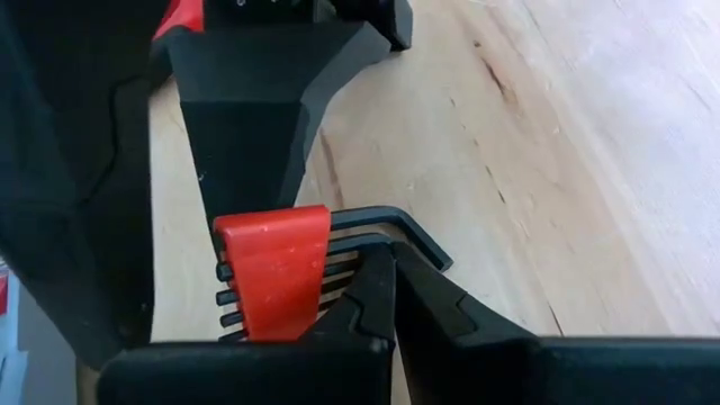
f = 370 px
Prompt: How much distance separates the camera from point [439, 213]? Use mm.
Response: 133 mm

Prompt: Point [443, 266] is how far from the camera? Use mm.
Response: 118 mm

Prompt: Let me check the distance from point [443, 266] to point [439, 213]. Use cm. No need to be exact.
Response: 2 cm

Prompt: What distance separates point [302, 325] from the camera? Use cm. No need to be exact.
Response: 10 cm

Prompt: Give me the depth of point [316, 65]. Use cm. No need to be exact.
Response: 10 cm

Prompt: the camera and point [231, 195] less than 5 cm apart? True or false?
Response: false

